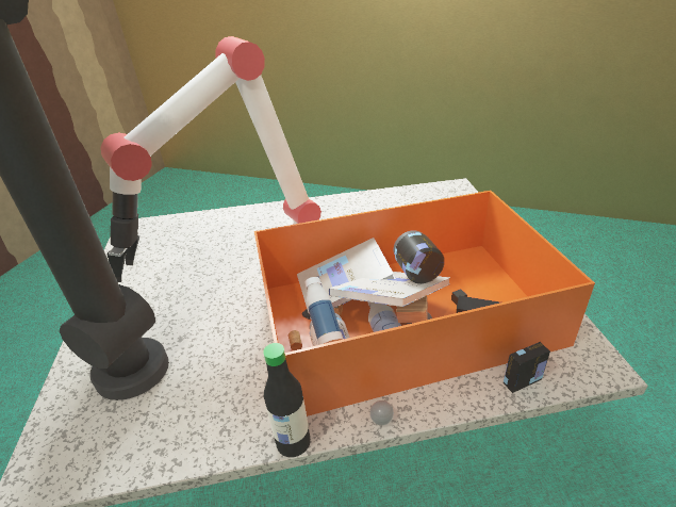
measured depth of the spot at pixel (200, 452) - 31 inches
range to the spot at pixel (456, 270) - 46 inches
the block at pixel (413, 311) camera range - 36 inches
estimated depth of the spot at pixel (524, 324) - 33 inches
